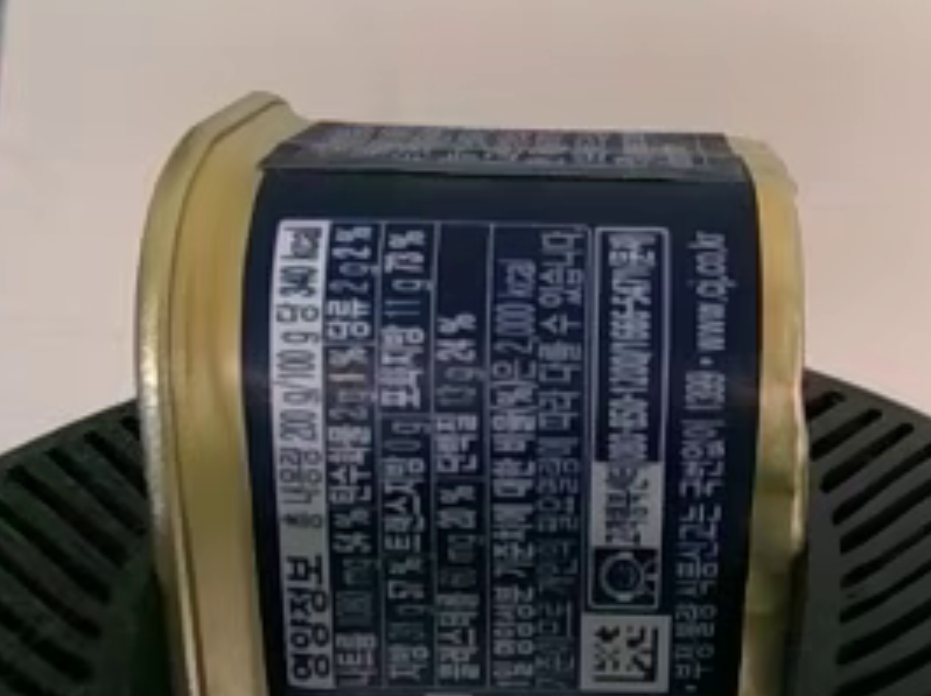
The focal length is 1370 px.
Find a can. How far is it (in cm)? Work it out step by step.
Pixel: (523, 655)
Edge pixels: (174, 618), (790, 595)
Size in pixels = sqrt((790 - 174)^2 + (618 - 595)^2) = 616 px
Physical size ≈ 4.6 cm
Depth = focal length * physical size / size in pixels = 1370 * 4.6 / 616 = 10.2 cm
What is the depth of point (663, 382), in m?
0.100
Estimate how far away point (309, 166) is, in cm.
10.1
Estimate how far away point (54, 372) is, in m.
0.388
